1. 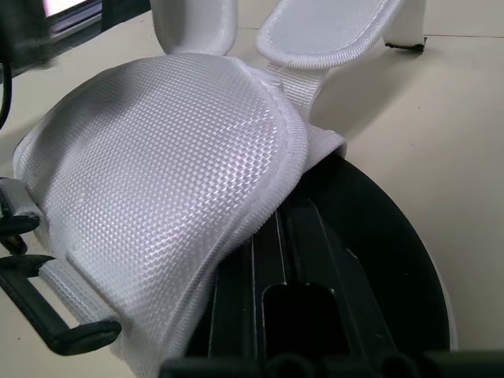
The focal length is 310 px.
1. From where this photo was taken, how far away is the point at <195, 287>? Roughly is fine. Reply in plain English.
That's 0.06m.
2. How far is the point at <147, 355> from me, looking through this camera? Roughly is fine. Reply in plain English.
It's roughly 0.07m from the lens.
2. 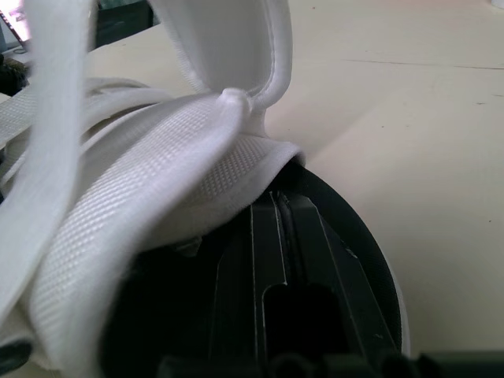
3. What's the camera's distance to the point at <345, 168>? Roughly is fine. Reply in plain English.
About 0.15m.
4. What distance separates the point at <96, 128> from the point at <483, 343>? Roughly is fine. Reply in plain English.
About 0.13m, straight-line.
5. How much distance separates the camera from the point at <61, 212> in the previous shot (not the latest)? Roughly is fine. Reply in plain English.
Approximately 0.09m.
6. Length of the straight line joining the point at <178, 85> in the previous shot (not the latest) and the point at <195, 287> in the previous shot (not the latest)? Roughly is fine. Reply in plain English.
Roughly 0.06m.
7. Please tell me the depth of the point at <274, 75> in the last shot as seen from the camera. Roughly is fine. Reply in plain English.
Roughly 0.09m.
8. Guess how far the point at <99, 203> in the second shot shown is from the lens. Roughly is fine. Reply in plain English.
Somewhere near 0.06m.
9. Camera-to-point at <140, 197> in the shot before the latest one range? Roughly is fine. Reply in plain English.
I'd estimate 0.07m.
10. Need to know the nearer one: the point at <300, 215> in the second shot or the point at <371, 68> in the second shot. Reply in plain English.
The point at <300, 215> in the second shot is closest.
